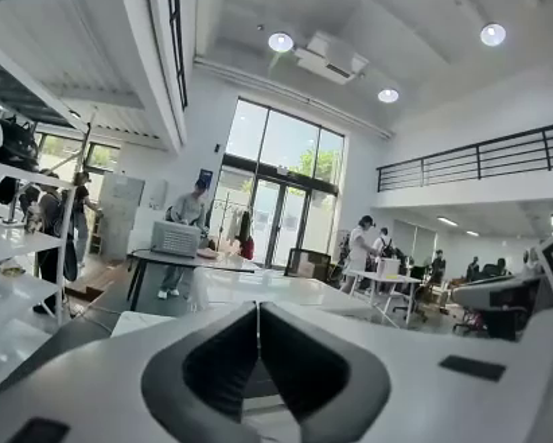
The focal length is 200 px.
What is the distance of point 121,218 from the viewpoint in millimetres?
3589

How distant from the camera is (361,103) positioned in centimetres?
553.6

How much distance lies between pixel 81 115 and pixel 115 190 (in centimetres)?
177.0

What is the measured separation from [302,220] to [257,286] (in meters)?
5.266

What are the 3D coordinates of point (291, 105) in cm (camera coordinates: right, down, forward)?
(47.9, -331.2, 525.9)

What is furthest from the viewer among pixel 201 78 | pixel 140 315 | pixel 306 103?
pixel 306 103

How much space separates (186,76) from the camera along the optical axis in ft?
12.101

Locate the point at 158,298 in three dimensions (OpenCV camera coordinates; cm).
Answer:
(-152.5, 104.5, 233.9)

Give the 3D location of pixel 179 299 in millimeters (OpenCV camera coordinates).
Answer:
(-1286, 1087, 2496)

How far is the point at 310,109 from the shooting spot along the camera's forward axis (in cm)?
541.2

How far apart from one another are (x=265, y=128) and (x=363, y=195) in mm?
3486

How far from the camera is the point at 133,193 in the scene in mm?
3663

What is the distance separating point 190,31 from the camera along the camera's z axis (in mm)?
2870

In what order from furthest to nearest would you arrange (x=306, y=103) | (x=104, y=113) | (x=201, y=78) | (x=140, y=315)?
1. (x=306, y=103)
2. (x=201, y=78)
3. (x=104, y=113)
4. (x=140, y=315)

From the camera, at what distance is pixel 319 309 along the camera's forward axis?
429 millimetres

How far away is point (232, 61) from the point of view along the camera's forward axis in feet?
13.901

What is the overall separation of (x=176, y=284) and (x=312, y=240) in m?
4.026

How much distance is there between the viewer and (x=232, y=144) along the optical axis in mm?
4881

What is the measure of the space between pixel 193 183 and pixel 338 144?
4480 millimetres

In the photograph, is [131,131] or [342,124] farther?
[342,124]

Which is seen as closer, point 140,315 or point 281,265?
point 140,315

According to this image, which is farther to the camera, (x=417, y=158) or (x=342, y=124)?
(x=342, y=124)

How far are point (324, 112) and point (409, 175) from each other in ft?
9.922
